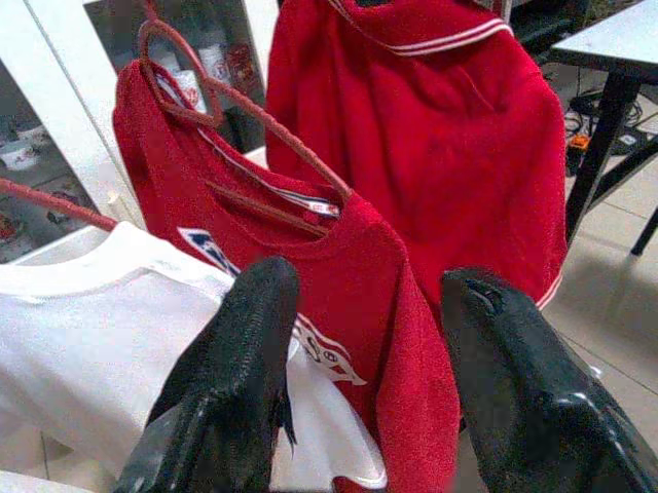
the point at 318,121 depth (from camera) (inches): 18.5
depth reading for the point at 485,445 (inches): 2.9
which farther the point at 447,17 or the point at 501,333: point at 447,17
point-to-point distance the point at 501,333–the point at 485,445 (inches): 0.8
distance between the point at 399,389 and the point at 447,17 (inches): 11.0
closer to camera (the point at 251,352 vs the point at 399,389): point at 251,352
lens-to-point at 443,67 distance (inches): 13.4
